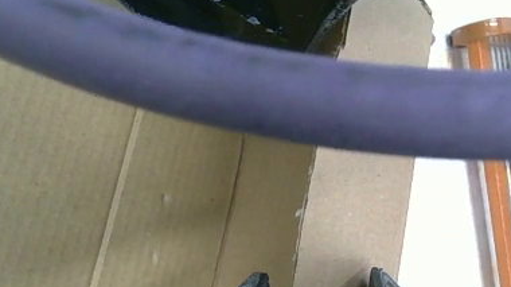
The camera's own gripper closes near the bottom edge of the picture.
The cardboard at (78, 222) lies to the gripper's left.
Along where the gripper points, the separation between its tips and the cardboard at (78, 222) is 1.3 in.
